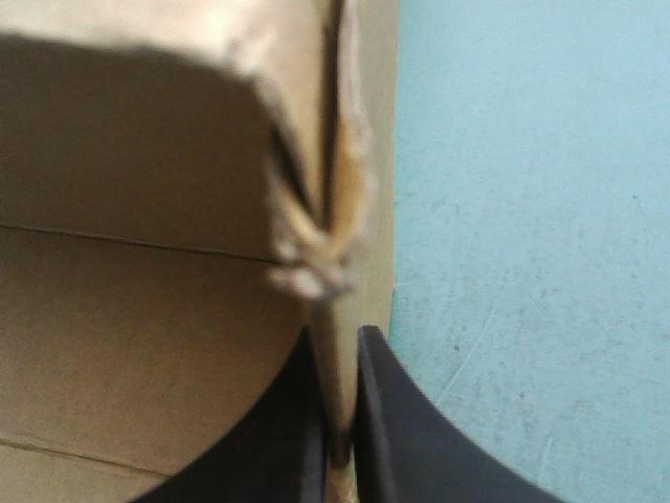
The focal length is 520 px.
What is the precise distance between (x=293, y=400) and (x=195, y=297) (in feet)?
0.475

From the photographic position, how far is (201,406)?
0.658 ft

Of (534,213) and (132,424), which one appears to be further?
(534,213)

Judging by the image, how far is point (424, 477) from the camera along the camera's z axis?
64mm

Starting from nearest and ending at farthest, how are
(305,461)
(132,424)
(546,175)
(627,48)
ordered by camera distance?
(305,461) → (132,424) → (546,175) → (627,48)

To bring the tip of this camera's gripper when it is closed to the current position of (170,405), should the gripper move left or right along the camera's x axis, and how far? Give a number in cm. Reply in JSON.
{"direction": "left", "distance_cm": 6.5}

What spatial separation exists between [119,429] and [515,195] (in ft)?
0.679

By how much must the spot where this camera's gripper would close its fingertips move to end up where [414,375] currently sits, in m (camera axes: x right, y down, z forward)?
(0.033, 0.031, 0.099)

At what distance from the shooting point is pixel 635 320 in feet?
0.743

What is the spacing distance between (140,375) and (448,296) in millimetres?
136

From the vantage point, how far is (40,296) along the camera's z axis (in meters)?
0.226

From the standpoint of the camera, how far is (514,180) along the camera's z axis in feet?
0.876

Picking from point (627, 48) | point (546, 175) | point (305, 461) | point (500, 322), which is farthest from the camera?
point (627, 48)

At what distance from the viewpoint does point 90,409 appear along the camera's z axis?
0.672 ft

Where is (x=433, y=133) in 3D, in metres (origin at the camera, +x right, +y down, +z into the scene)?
(0.055, -0.052, 0.288)

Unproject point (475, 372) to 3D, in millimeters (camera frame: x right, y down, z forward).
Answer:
(60, 61, 219)

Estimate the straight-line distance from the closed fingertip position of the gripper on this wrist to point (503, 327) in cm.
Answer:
12.9

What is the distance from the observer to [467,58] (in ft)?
1.039

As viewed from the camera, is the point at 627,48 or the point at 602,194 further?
the point at 627,48

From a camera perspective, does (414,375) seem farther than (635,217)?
No

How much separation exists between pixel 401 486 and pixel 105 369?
18.2 cm

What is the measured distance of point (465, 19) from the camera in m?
0.335

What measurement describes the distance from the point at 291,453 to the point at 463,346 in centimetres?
16.8

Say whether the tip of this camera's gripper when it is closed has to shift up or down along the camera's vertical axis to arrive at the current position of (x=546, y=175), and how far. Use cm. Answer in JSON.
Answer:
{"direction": "up", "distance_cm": 5.9}

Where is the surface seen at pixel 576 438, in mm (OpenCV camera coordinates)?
(95, 83, 204)

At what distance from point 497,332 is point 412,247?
0.180 feet

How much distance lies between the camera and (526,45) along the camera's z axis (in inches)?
12.49
